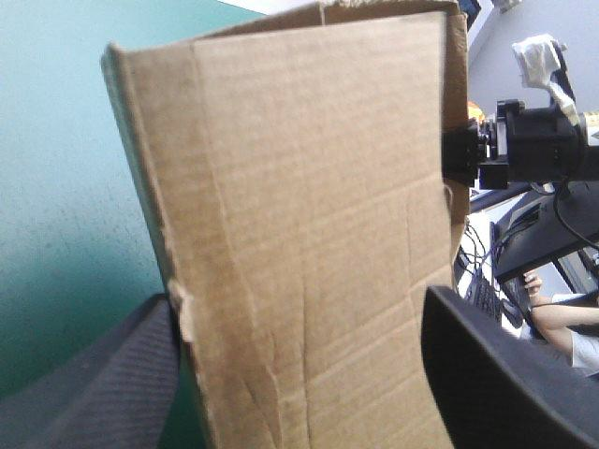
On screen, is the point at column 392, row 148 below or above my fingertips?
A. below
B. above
B.
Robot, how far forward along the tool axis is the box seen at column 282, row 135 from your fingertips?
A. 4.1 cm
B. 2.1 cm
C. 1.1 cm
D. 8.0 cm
B.
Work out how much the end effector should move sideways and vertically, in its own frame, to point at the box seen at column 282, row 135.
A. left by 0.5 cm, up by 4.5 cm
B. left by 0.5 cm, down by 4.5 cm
A.
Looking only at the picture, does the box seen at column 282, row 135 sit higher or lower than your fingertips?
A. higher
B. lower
A.
